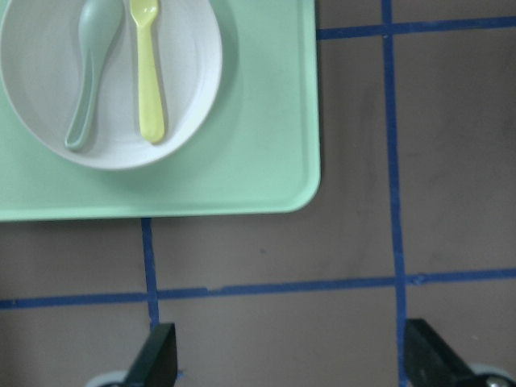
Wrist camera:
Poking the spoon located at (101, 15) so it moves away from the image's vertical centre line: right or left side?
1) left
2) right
2) right
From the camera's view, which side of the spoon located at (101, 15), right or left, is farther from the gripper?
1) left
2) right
1) left
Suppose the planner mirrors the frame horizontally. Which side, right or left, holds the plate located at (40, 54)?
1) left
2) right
2) right
